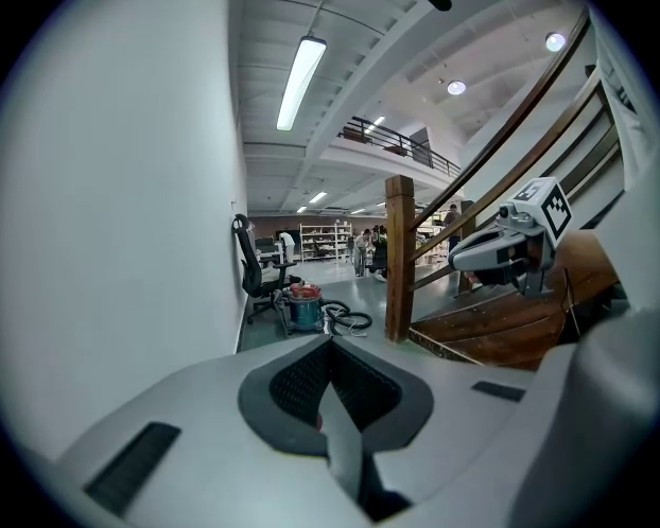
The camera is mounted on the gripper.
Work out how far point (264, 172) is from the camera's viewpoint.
Roughly 3.52 metres.
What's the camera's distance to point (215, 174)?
Roughly 0.87 metres.
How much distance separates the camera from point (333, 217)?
Roughly 5.57 metres.
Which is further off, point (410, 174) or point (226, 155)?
Point (410, 174).
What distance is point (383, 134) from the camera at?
Roughly 3.40 metres.
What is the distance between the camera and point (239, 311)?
Roughly 1.47 metres.
